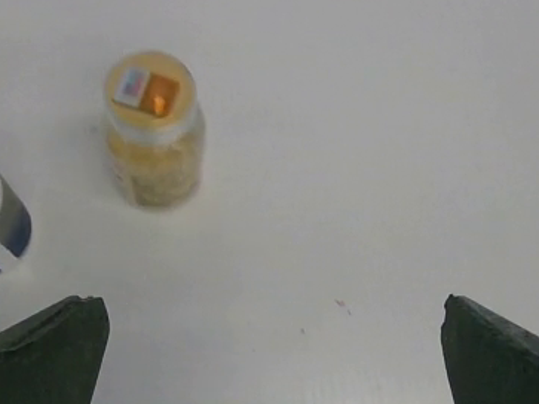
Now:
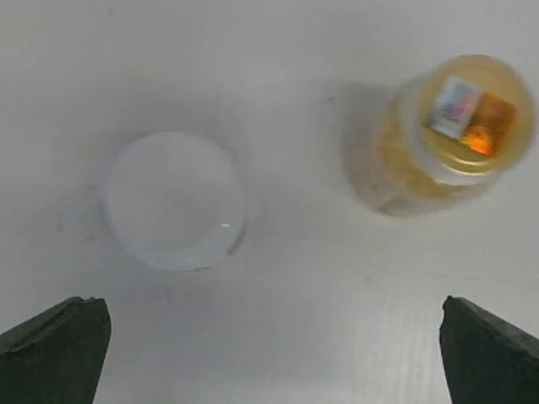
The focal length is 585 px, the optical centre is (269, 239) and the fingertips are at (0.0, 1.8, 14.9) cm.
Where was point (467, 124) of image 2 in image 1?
[143, 94]
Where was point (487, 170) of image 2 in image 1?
[173, 121]
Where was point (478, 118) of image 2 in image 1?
[152, 90]
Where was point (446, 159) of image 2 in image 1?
[140, 125]
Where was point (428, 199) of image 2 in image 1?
[152, 169]
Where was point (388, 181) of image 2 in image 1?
[121, 166]
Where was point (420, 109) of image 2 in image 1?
[109, 93]
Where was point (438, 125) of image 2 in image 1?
[123, 100]
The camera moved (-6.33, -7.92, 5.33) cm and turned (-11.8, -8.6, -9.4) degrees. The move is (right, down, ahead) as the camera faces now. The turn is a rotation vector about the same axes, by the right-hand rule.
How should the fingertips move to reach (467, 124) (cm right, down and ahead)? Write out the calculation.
Same point in image 1: (143, 94)
Lens distortion: small
With the camera's turn undone = (143, 94) rotated by (11.8, 8.6, 9.4) degrees = (263, -51)
Disparity in x = 263 - 467 = -204 px
Pixels from centre = 263 - 269 = -6 px
Depth = (focal length * move right - pixels from centre * move ahead) / disparity = (585 * (-6.33) - (-6) * 5.33) / (-204) = (-3703.05 - (-31.98)) / (-204) = -3671.07 / (-204) = 18.0 cm
Right of the camera = (x - centre x) * depth / focal length = (467 - 269) * 18.0 / 585 = 6.1 cm
Down from the camera = (y - centre y) * depth / focal length = (124 - 239) * 18.0 / 585 = -3.5 cm
Offset = (right, down, depth) - fingertips = (6.1, -3.5, 18.0) - (0.0, 1.8, 14.9) = (6.1, -5.3, 3.1) cm
Between the fingers? no
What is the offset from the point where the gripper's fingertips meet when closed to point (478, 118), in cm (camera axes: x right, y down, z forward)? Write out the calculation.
Same point in image 1: (152, 90)
Lens distortion: small
With the camera's turn undone = (152, 90) rotated by (11.8, 8.6, 9.4) degrees = (273, -55)
Disparity in x = 273 - 478 = -205 px
Pixels from centre = 273 - 269 = 4 px
Depth = (focal length * move right - pixels from centre * move ahead) / disparity = (585 * (-6.33) - 4 * 5.33) / (-205) = (-3703.05 - 21.32) / (-205) = -3724.37 / (-205) = 18.2 cm
Right of the camera = (x - centre x) * depth / focal length = (478 - 269) * 18.2 / 585 = 6.5 cm
Down from the camera = (y - centre y) * depth / focal length = (118 - 239) * 18.2 / 585 = -3.8 cm
Offset = (right, down, depth) - fingertips = (6.5, -3.8, 18.2) - (0.0, 1.8, 14.9) = (6.5, -5.6, 3.3) cm
Between the fingers? no
